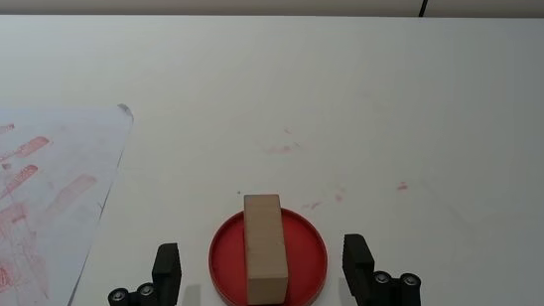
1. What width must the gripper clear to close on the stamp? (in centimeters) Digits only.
1.9
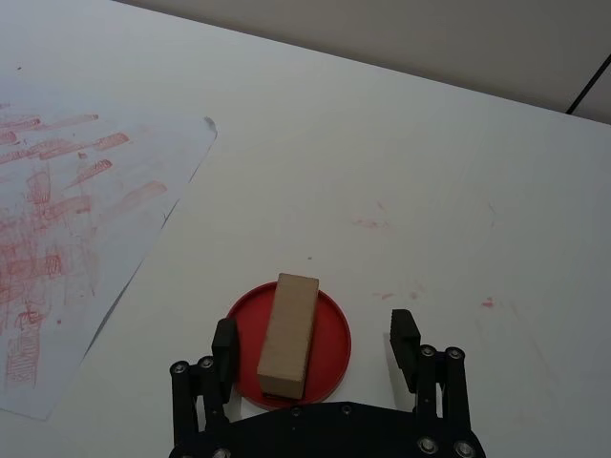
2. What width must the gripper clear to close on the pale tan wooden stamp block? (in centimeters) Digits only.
1.9
